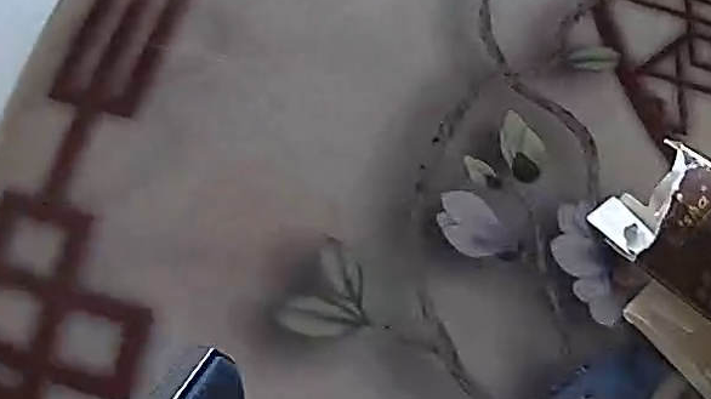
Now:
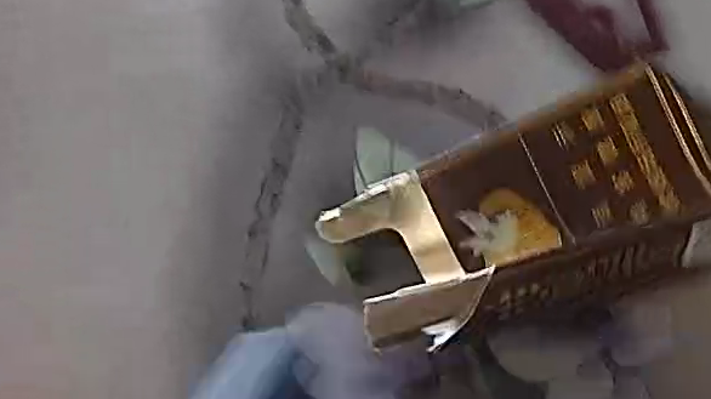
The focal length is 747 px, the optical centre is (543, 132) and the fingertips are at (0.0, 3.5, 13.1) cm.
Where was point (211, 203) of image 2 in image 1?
[411, 116]
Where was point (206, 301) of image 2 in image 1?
[396, 168]
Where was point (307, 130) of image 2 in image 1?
[479, 100]
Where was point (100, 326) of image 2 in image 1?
[322, 158]
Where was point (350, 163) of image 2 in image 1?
[499, 126]
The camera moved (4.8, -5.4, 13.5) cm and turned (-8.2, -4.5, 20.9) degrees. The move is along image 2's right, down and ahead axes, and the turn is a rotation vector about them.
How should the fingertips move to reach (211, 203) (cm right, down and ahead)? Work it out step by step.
In image 1: (411, 116)
Lens distortion: too large to triangulate
Depth ≈ 18.0 cm
Right of the camera ≈ -8.6 cm
Down from the camera ≈ 1.8 cm
From the fingertips = (right, down, depth) - fingertips = (-8.6, 1.8, 18.0) - (0.0, 3.5, 13.1) = (-8.6, -1.7, 4.9) cm
Between the fingers? no
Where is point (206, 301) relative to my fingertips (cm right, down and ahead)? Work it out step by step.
In image 1: (396, 168)
Lens distortion: too large to triangulate
Depth ≈ 16.7 cm
Right of the camera ≈ -8.3 cm
Down from the camera ≈ 4.1 cm
From the fingertips = (right, down, depth) - fingertips = (-8.3, 4.1, 16.7) - (0.0, 3.5, 13.1) = (-8.3, 0.6, 3.6) cm
Between the fingers? no
